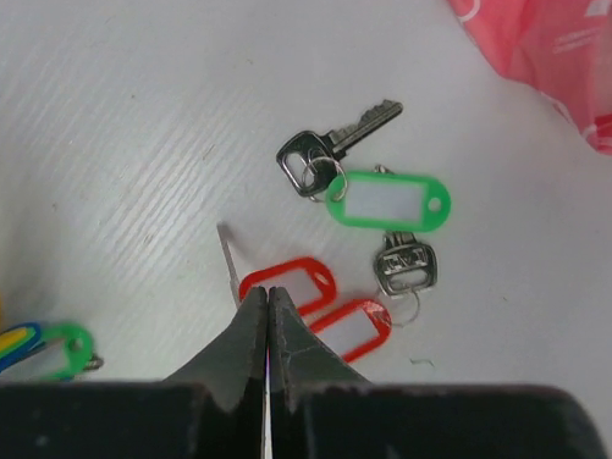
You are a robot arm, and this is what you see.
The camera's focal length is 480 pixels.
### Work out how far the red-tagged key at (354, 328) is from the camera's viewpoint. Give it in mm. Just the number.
193

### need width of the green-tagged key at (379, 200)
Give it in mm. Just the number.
21

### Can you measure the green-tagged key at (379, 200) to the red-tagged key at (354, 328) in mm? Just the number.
52

